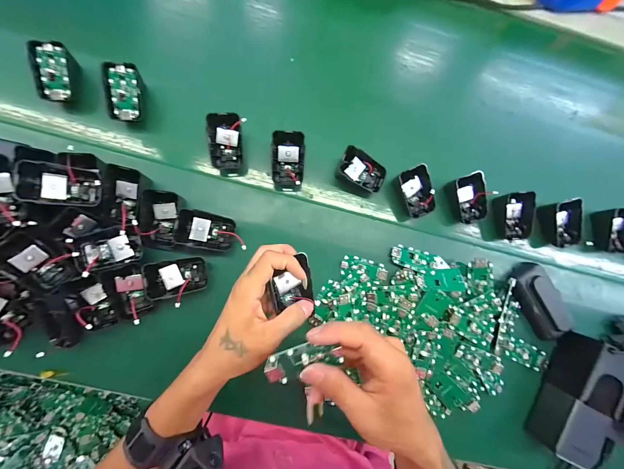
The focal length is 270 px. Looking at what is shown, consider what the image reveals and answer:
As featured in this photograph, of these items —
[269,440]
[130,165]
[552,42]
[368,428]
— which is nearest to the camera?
[368,428]

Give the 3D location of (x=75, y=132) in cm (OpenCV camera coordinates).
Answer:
(-32.5, -14.0, 37.5)

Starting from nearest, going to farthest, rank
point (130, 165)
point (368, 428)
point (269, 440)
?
1. point (368, 428)
2. point (130, 165)
3. point (269, 440)

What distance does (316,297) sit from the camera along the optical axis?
37.1 cm

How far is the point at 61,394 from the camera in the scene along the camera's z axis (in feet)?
1.834

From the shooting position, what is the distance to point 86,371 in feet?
1.106

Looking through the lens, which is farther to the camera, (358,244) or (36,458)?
(36,458)

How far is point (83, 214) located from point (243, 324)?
9.47 inches

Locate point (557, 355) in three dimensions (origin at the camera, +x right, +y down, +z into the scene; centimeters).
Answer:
(35.2, 17.3, 39.1)

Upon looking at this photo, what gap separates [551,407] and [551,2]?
64.1cm

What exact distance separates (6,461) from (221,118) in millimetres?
791

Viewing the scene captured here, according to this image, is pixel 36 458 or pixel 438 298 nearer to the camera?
pixel 438 298

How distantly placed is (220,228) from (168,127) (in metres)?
0.508

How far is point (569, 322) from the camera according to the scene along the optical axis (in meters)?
0.384

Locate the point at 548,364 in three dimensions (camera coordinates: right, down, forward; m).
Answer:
(0.341, 0.188, 0.394)

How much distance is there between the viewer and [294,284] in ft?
0.949

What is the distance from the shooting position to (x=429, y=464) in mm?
223

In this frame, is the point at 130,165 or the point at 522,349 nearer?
the point at 130,165

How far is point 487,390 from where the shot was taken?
1.247ft

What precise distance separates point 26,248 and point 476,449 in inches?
25.03

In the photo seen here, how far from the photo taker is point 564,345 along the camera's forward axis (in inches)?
15.28

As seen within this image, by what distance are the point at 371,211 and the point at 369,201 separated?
0.056ft

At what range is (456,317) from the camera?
0.356 m
